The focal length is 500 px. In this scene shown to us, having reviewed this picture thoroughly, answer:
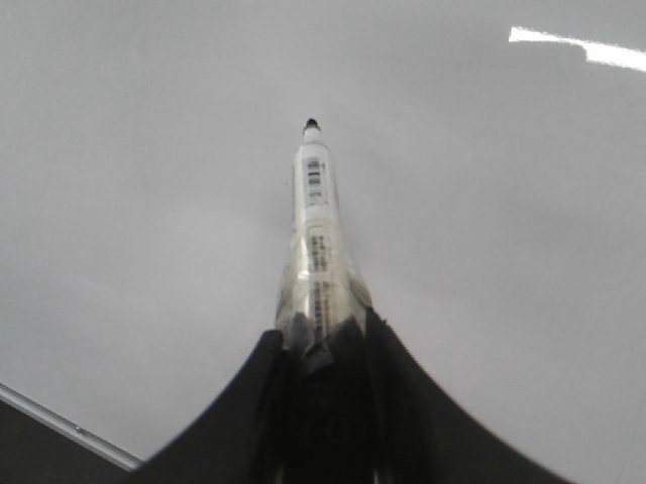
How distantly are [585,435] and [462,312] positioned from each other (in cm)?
8.7

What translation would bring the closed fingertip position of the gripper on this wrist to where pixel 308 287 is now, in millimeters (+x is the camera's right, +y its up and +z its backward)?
(-6, 17, -10)

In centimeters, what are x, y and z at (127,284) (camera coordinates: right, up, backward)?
(-13.4, -3.8, -34.8)

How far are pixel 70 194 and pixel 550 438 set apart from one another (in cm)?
33.1

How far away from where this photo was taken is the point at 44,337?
401 mm

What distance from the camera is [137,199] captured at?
32.2 centimetres

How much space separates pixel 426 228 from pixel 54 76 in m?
0.25

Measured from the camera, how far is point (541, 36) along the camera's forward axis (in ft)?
0.70

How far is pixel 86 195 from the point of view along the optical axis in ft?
1.11

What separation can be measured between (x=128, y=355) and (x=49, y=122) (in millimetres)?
172

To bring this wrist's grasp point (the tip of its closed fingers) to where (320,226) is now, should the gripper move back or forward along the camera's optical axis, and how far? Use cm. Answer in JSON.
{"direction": "forward", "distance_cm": 10.8}

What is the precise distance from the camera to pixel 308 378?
0.09m

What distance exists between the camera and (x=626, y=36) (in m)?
0.20

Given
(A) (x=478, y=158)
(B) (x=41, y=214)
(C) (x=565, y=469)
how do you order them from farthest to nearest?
(B) (x=41, y=214) > (C) (x=565, y=469) > (A) (x=478, y=158)

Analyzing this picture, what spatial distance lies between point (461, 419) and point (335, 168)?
0.20 meters

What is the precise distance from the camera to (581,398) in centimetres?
25.1

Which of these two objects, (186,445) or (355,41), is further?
(355,41)

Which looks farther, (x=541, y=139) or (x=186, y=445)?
(x=541, y=139)

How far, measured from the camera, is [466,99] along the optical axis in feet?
0.76

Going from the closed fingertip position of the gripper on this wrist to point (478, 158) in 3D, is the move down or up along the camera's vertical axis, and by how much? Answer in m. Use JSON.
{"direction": "up", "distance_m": 0.066}

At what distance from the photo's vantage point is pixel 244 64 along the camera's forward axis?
0.27 m

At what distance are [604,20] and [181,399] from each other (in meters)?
0.34

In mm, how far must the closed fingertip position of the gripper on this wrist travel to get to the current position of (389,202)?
153

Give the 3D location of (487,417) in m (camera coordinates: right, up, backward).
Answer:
(0.091, -0.102, -0.274)

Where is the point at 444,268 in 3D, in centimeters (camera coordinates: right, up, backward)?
(6.5, -2.0, -25.7)

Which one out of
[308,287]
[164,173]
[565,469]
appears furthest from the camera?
[164,173]

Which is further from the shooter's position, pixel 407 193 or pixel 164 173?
pixel 164 173
